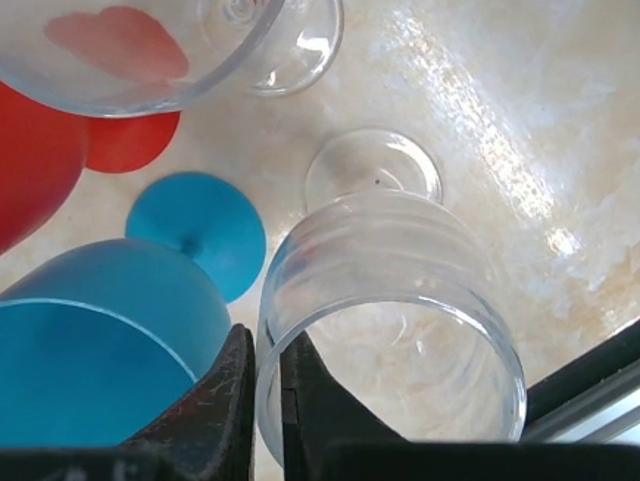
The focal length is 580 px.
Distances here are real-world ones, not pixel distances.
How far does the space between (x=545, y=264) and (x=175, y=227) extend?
19.3 centimetres

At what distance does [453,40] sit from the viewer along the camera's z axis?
273 mm

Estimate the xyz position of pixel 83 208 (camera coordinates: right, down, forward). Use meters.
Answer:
(-0.125, -0.017, 0.299)

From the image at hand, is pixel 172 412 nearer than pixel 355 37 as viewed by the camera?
Yes

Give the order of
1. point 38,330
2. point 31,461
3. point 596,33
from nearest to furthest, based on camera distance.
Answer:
point 31,461 → point 38,330 → point 596,33

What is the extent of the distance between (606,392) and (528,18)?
0.208 meters

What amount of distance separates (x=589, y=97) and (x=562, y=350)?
0.438ft

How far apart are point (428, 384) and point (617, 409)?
0.730 ft

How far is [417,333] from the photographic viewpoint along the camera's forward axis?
0.554 ft

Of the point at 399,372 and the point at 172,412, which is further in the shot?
the point at 399,372

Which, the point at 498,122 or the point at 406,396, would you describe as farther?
the point at 498,122

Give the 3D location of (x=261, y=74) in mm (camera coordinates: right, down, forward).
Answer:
(-28, -78, 272)

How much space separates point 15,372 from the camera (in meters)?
0.185

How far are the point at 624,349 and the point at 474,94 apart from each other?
0.550 ft

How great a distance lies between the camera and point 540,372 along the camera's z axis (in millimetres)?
323

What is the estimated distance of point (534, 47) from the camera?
0.274 m

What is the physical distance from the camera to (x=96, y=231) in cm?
30.4

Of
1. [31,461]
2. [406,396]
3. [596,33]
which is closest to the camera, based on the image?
[31,461]

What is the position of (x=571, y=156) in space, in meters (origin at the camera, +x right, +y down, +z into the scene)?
(0.123, -0.041, 0.288)

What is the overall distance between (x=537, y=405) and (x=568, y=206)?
0.119 meters

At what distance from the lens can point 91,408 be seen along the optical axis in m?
0.210

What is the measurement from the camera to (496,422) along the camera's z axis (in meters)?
0.144

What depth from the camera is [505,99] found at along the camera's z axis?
0.920ft
